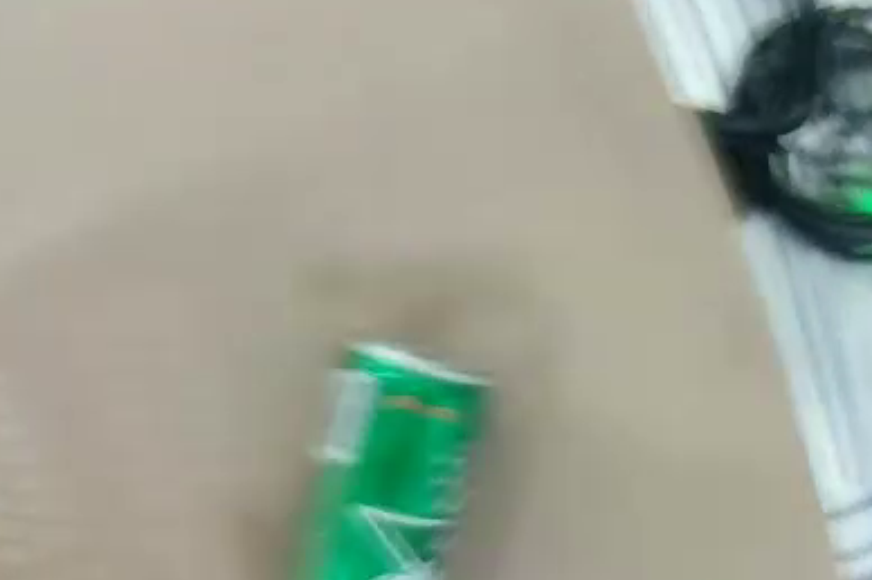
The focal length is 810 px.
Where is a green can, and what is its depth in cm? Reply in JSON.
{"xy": [410, 414], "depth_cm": 25.6}
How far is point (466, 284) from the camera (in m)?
0.30
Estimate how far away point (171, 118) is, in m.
0.29
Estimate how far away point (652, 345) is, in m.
0.30
